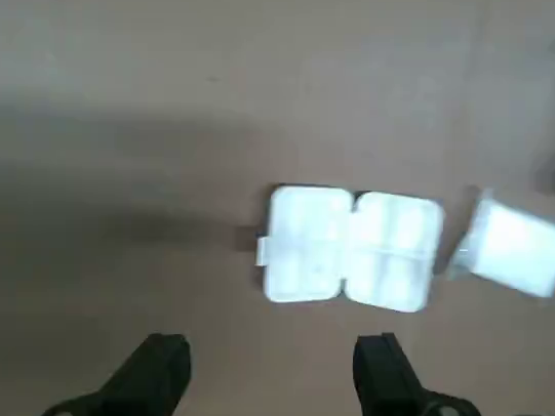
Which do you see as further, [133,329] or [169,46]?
[133,329]

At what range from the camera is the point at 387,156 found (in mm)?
369

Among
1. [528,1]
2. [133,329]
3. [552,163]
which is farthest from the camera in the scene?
[133,329]

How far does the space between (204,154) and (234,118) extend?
43mm

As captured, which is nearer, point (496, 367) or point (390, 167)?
point (390, 167)

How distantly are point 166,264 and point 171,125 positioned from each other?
13.5 centimetres

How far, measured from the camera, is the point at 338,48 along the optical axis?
1.139 feet

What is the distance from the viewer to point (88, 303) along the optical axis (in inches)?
16.04

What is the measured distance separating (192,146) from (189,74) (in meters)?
0.062

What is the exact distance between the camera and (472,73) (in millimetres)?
350

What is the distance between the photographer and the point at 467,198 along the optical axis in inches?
14.84

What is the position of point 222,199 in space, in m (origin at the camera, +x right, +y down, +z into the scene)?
(-0.052, -0.008, 0.381)

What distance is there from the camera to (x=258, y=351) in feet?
1.375

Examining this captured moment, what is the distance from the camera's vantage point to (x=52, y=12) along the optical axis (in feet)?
1.131

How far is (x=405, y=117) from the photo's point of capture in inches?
14.18

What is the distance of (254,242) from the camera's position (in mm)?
390

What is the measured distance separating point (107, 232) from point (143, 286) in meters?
0.064

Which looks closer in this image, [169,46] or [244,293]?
[169,46]

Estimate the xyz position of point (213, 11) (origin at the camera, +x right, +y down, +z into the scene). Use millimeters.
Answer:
(-54, -166, 342)

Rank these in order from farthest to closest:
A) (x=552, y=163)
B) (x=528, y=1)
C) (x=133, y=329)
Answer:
(x=133, y=329) → (x=552, y=163) → (x=528, y=1)

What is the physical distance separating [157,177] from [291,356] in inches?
9.06

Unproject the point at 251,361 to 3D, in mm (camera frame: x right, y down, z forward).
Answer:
(-27, 165, 422)

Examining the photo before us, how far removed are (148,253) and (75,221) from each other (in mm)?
74
